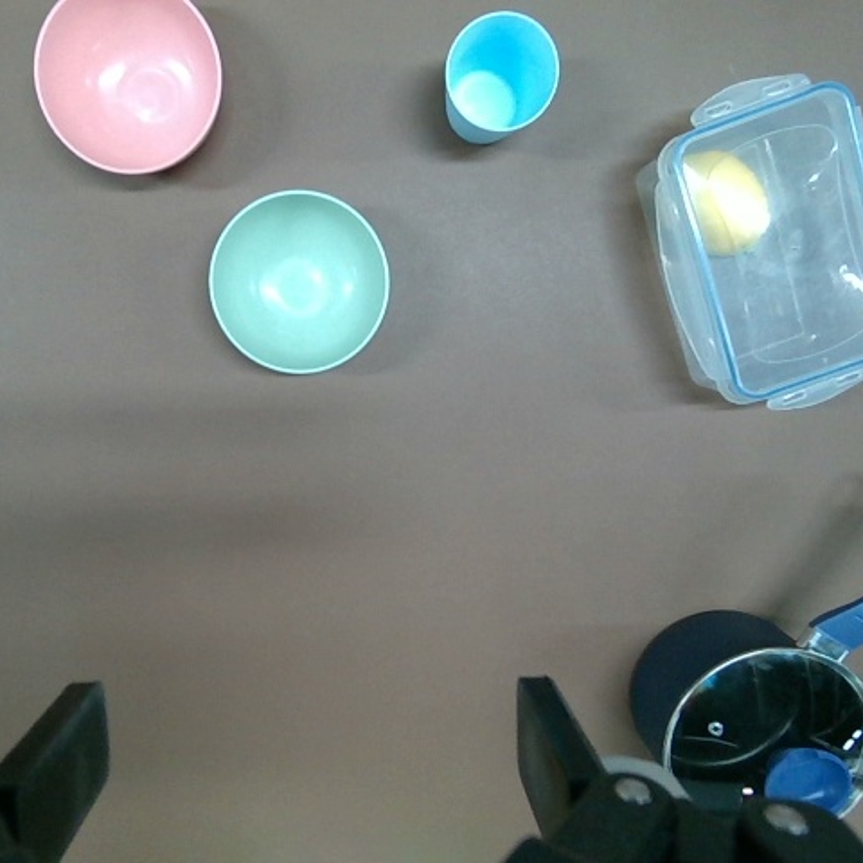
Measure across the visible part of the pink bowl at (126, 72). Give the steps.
True span: about 13.2 cm
Opposite edges: (36, 87), (220, 87)
Span in the image = 220 - 36 = 184 px
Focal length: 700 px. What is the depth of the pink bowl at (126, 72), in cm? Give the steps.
Distance = focal length * true span / span in the image = 700 * 13.2 / 184 = 50.2 cm
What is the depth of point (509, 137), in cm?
55.4
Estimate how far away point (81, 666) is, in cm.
62.5
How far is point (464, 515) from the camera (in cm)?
60.3
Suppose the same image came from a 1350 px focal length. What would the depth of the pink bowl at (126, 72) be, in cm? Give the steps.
Distance = focal length * true span / span in the image = 1350 * 13.2 / 184 = 96.8 cm
